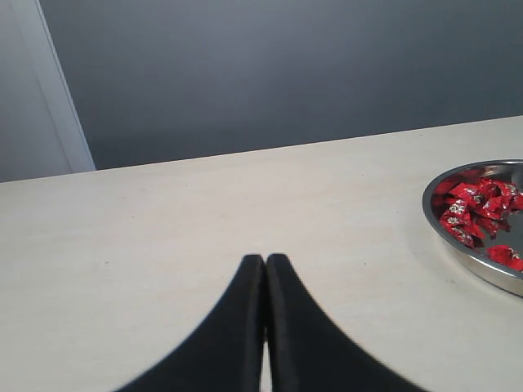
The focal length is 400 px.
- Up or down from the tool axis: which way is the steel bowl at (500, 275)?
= down
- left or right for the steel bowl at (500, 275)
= right
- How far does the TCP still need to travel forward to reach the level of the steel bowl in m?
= 0.202
